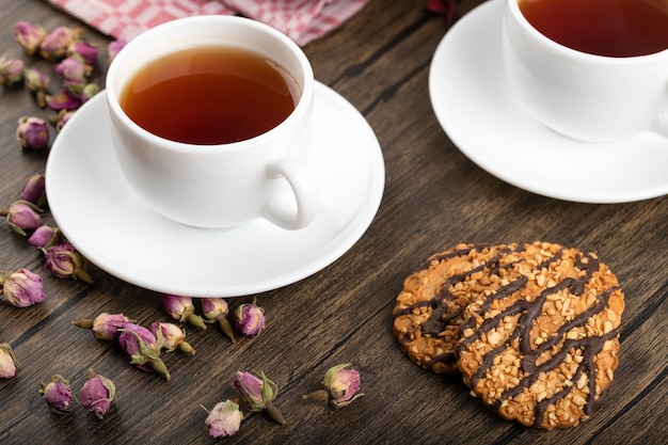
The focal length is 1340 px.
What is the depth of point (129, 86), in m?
0.596
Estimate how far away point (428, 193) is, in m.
0.646
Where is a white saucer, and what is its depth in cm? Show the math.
Location: (212, 250)
Opposite edges: (56, 218), (379, 205)
Span in the image = √((379 - 56)² + (218 - 205)²) = 323 px
Physical span ≈ 14.3 cm
Distance = focal length × physical span / span in the image = 1340 × 14.3 / 323 = 59.3 cm
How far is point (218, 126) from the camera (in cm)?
59.2
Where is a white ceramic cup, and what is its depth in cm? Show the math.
Location: (227, 164)
Opposite edges: (146, 32), (287, 228)
Span in the image = √((287 - 146)² + (228 - 32)²) = 241 px
Physical span ≈ 10.3 cm
Distance = focal length × physical span / span in the image = 1340 × 10.3 / 241 = 57.3 cm
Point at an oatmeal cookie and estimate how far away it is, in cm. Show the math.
Location: (542, 336)
Opposite edges: (519, 422), (568, 249)
Span in the image = √((568 - 519)² + (422 - 249)²) = 180 px
Physical span ≈ 7.4 cm
Distance = focal length × physical span / span in the image = 1340 × 7.4 / 180 = 55.1 cm
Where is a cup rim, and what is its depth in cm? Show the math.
Location: (228, 145)
Opposite edges: (107, 90), (314, 81)
Span in the image = √((314 - 107)² + (90 - 81)²) = 207 px
Physical span ≈ 8.8 cm
Distance = focal length × physical span / span in the image = 1340 × 8.8 / 207 = 57.0 cm
